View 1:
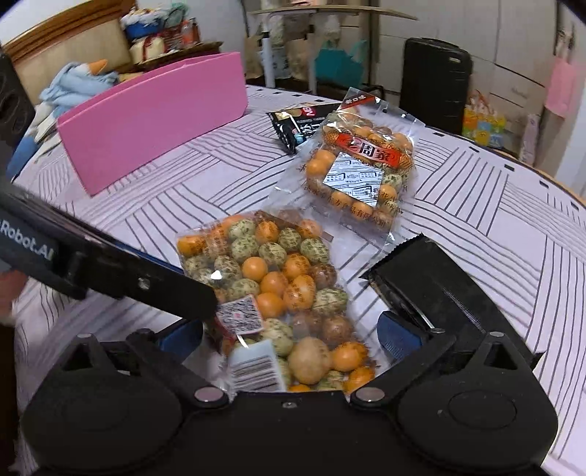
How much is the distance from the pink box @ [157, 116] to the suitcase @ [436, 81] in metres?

About 1.355 m

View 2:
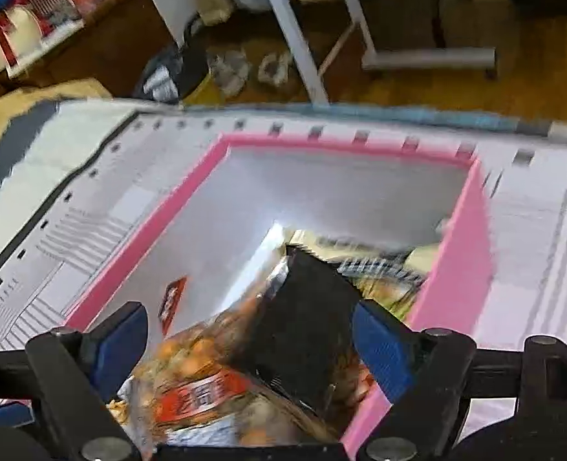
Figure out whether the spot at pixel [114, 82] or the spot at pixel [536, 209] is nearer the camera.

The spot at pixel [536, 209]

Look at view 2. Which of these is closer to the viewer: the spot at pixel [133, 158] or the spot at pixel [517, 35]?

The spot at pixel [133, 158]

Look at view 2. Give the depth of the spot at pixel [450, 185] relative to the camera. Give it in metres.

About 0.279 m

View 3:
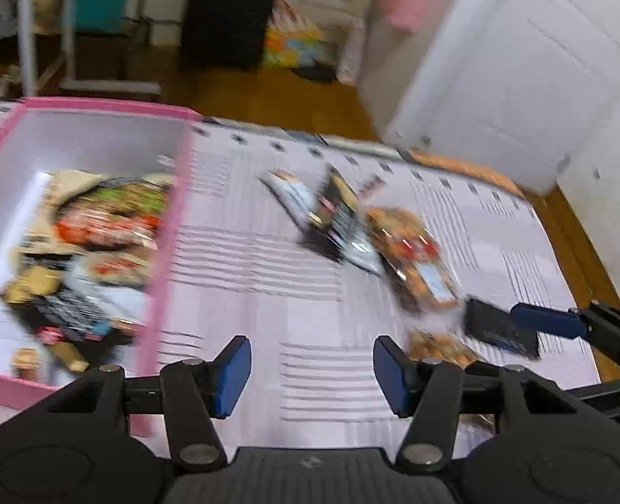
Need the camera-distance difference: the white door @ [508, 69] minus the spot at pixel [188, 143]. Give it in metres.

About 0.858 m

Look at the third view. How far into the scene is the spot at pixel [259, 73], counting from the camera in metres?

About 1.537 m

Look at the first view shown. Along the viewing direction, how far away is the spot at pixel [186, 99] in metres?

About 0.315 m

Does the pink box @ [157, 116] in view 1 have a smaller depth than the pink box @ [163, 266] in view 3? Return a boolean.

False

